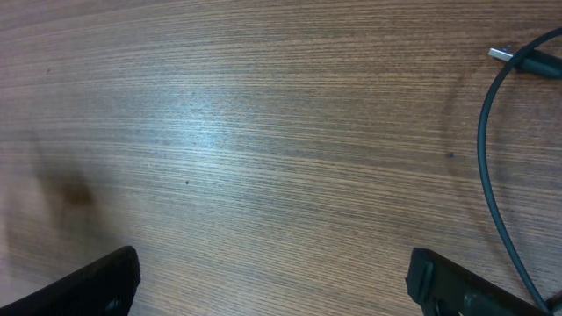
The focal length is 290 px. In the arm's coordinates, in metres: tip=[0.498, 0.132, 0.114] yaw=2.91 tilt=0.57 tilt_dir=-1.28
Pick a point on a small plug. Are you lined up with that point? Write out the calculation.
Small plug: pixel (539, 64)
Going straight down, the gripper lands at: (329, 213)
Error right in the picture ≈ 0.125 m
Error up in the picture ≈ 0.094 m
Picture right, in the arm's axes = (cos(yaw), sin(yaw)) = (cos(2.91), sin(2.91)) = (-0.973, 0.230)
Picture up, in the arm's axes = (-sin(yaw), cos(yaw)) = (-0.230, -0.973)
Move = error right · picture right + error up · picture up = 0.125 · (-0.973, 0.230) + 0.094 · (-0.230, -0.973) = (-0.143, -0.063) m
Target = tip + move = (0.498, 0.132) + (-0.143, -0.063) = (0.355, 0.069) m
Distance to move = √((-0.143)² + (-0.063)²) = 0.156 m
Lined up (within 0.02 m)? 0.156 ≥ 0.02, so no
